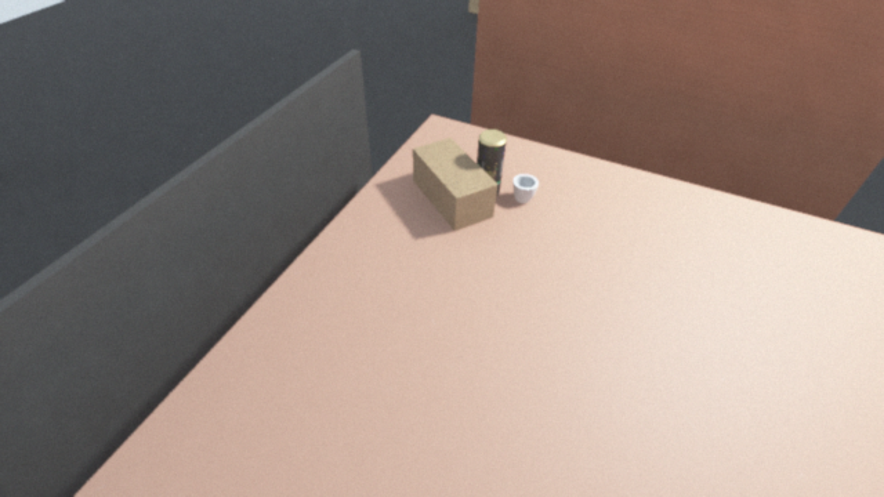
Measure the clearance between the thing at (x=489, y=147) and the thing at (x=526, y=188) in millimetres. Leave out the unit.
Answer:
24
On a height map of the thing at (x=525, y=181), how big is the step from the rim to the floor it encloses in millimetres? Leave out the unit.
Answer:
39
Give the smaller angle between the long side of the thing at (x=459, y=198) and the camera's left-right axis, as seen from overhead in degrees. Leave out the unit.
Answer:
61
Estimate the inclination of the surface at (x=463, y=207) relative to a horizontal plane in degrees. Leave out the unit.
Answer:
90
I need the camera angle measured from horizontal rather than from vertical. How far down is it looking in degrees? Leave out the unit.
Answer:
45
